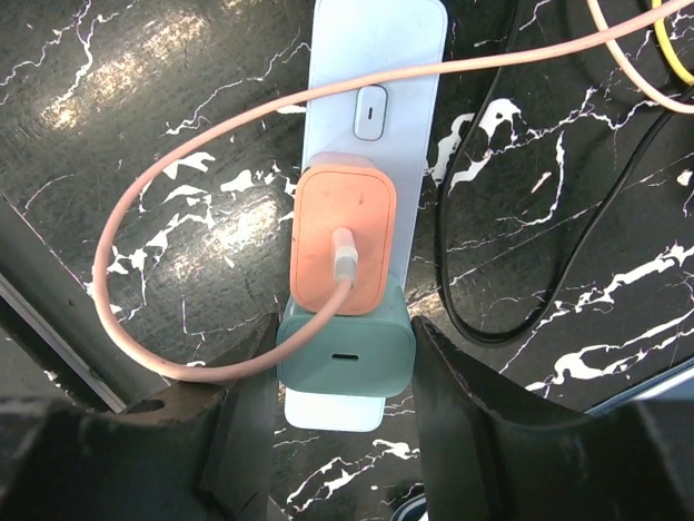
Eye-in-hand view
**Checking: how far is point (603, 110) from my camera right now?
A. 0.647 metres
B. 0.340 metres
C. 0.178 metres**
C. 0.178 metres

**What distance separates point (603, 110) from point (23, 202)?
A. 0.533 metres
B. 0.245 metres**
B. 0.245 metres

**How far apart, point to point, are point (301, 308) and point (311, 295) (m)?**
0.006 metres

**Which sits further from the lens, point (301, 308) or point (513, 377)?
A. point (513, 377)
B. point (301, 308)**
A. point (513, 377)

